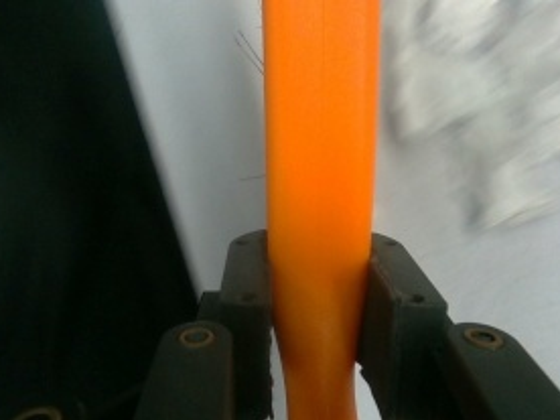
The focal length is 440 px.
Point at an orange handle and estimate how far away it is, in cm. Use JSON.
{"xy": [319, 31], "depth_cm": 7.8}
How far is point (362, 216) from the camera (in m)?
0.088
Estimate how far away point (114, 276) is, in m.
0.255
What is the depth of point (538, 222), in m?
0.191
